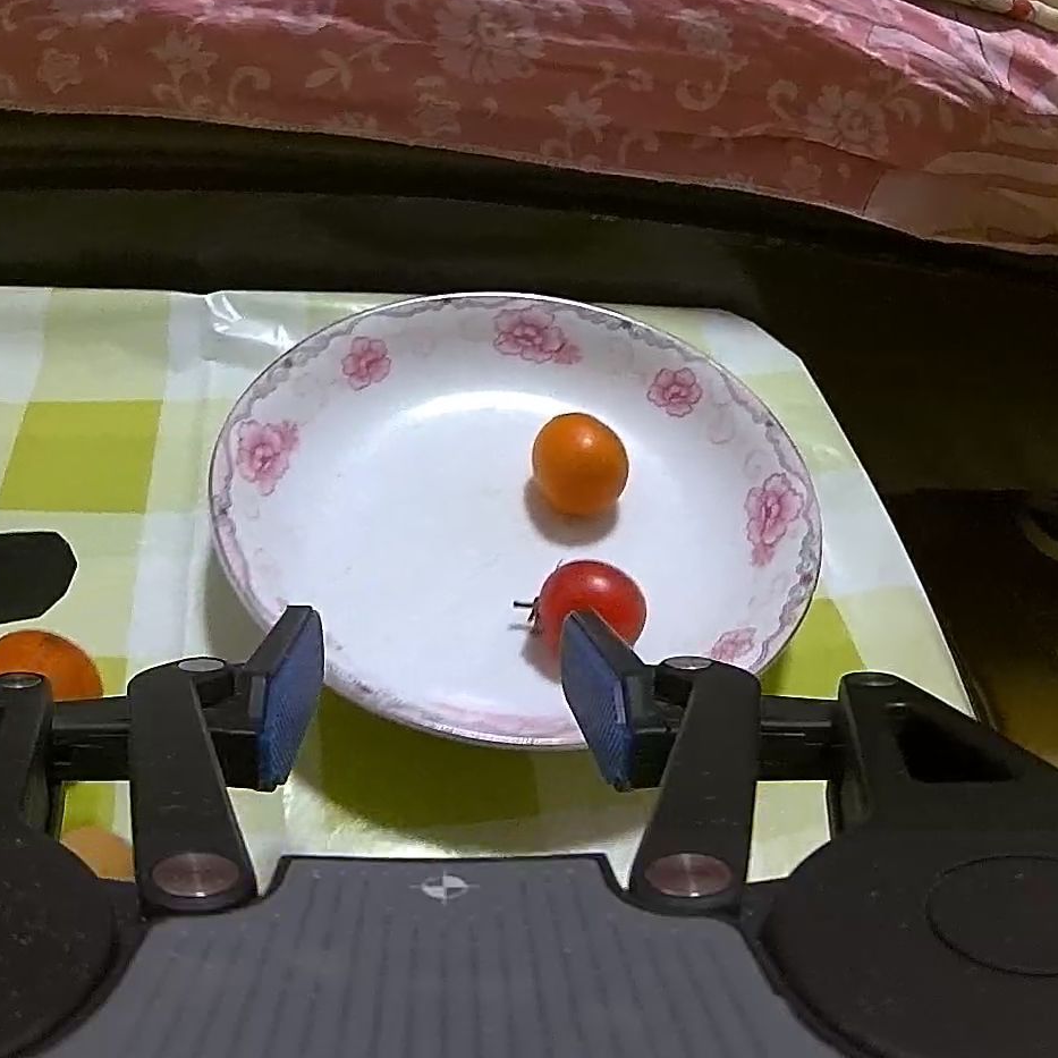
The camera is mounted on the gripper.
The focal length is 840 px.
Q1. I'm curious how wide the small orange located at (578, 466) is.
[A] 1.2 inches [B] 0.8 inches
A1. A

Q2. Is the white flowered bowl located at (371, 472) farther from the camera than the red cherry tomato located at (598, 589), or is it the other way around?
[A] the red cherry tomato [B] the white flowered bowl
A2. B

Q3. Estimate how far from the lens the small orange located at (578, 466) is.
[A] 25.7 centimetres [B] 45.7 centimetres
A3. A

